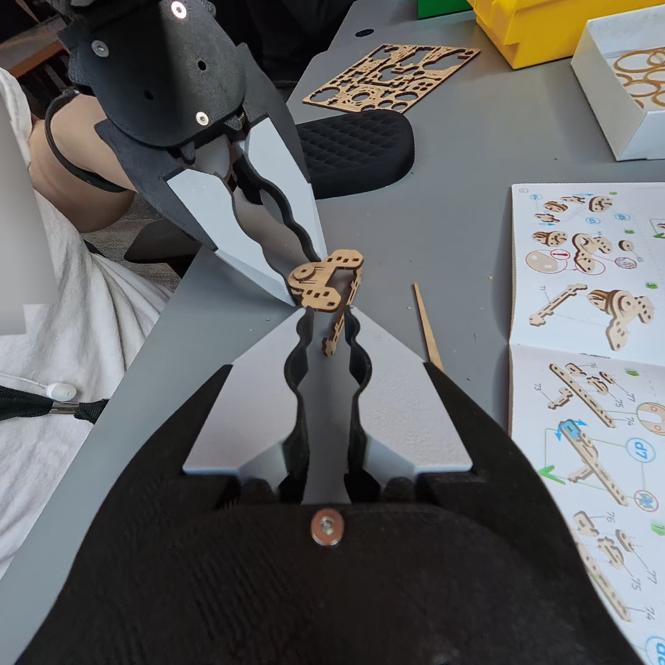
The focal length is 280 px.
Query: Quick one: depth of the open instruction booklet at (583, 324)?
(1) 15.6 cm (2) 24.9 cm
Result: (1) 15.6 cm
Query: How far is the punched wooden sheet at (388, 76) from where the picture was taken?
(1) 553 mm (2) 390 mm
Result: (2) 390 mm
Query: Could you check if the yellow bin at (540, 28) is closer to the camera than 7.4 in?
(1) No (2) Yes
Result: (1) No
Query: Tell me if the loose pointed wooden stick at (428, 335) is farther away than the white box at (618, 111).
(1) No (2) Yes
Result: (1) No
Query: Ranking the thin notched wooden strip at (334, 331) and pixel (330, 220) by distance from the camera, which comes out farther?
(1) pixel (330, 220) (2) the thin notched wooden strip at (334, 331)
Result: (1) pixel (330, 220)
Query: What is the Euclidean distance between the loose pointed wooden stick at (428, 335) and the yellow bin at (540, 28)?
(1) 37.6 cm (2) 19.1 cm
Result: (1) 37.6 cm
